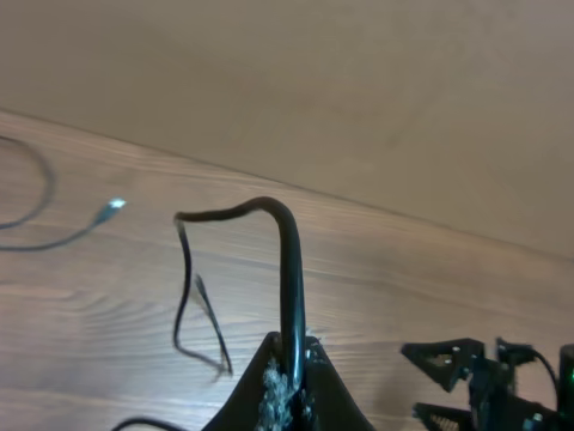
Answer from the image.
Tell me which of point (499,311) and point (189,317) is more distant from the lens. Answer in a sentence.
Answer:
Point (499,311) is further.
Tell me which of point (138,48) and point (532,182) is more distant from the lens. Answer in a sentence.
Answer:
Point (532,182) is further.
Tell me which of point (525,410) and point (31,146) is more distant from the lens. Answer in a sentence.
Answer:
Point (31,146) is further.
